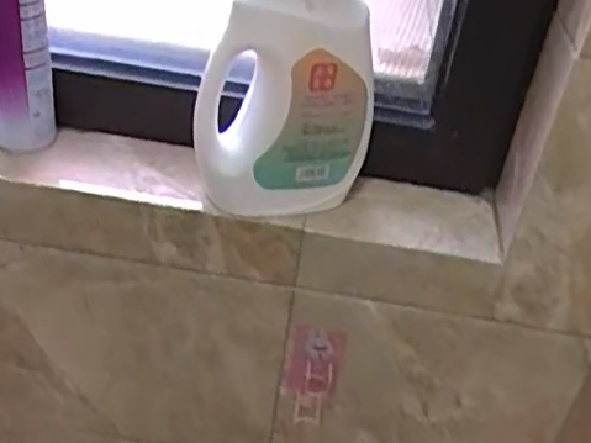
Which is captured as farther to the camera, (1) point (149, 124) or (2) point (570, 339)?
(1) point (149, 124)

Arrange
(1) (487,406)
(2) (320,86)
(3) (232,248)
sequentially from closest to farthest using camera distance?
(2) (320,86) < (3) (232,248) < (1) (487,406)

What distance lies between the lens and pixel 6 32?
2.420 feet

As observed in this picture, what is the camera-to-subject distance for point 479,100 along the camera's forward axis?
0.81m

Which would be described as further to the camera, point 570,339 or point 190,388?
point 190,388

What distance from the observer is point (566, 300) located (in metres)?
0.79

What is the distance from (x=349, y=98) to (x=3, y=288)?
0.45m

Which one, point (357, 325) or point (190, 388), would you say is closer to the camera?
point (357, 325)

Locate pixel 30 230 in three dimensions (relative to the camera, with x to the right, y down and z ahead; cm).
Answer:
(-28.0, 0.9, 80.3)

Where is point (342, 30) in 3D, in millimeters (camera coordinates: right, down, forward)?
(43, -175, 689)

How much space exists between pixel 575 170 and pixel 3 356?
69.0 centimetres

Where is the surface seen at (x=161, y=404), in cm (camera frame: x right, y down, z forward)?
(-16.6, 22.5, 94.2)

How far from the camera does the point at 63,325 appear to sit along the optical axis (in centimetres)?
88.9

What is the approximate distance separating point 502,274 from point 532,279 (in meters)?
0.03

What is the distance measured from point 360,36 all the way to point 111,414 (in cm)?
56.7

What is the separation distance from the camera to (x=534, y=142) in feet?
2.38

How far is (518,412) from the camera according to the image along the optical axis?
0.89 meters

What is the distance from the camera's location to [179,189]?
32.38 inches

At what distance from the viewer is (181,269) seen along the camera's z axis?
0.81 m

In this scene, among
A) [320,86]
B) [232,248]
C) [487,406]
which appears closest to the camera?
[320,86]

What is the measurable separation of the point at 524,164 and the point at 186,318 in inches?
15.93

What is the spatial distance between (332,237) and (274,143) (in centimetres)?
11.4

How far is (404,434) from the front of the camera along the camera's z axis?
0.94 m
